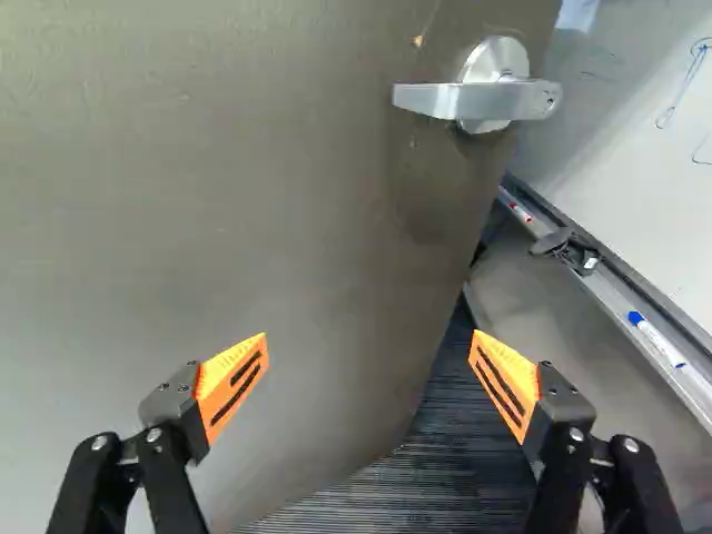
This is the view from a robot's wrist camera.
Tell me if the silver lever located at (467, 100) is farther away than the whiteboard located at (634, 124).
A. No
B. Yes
A
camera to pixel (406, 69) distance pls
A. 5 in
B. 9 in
B
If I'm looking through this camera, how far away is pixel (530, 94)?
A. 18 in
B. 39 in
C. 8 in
C
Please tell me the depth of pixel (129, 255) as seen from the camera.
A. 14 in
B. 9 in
B
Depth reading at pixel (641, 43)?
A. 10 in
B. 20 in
B
